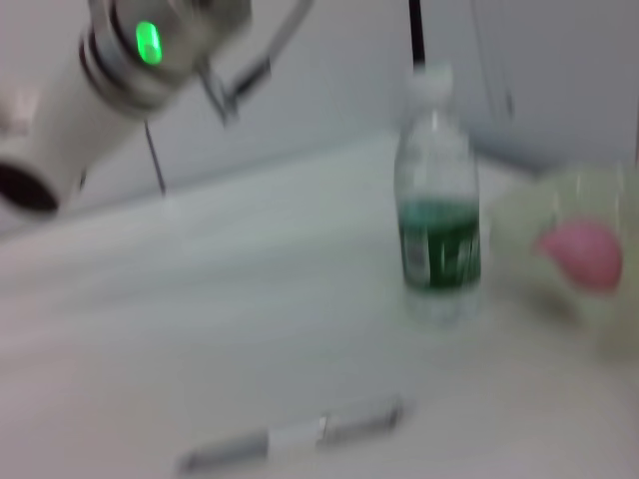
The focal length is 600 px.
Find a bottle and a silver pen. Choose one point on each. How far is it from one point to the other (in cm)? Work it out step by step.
Bottle: at (435, 165), depth: about 40.7 cm
Silver pen: at (364, 419), depth: about 37.6 cm
Difference in the image plane: about 16.9 cm
Depth difference = 40.7 - 37.6 = 3.1 cm
Straight-line distance = sqrt(difference in the image plane^2 + depth difference^2) = sqrt(16.9^2 + 3.1^2) = 17.2 cm
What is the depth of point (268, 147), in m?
0.864
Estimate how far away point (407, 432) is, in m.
0.362
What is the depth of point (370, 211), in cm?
67.2
